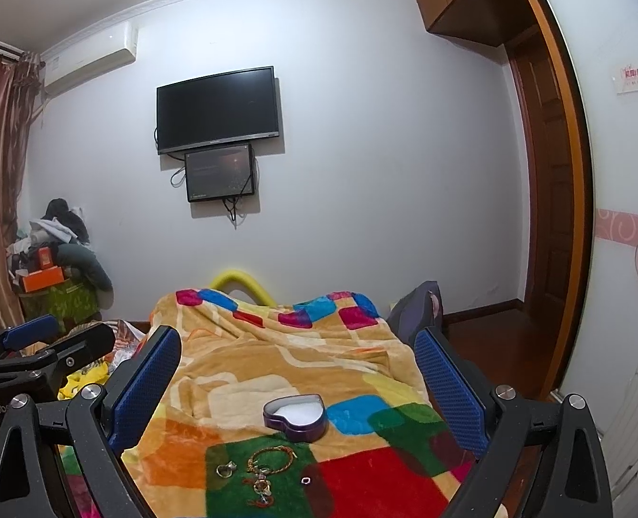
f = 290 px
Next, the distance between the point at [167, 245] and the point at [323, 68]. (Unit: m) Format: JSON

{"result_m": 1.44}

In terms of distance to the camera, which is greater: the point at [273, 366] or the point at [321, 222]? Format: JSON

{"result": "point at [321, 222]"}

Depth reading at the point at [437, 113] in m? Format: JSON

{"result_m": 1.59}

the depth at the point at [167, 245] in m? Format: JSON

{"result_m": 1.63}

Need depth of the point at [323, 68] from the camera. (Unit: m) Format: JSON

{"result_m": 1.49}

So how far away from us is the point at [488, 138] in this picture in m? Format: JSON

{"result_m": 1.65}

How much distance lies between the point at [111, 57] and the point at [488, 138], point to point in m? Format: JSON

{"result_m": 2.63}

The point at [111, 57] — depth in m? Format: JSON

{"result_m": 1.23}

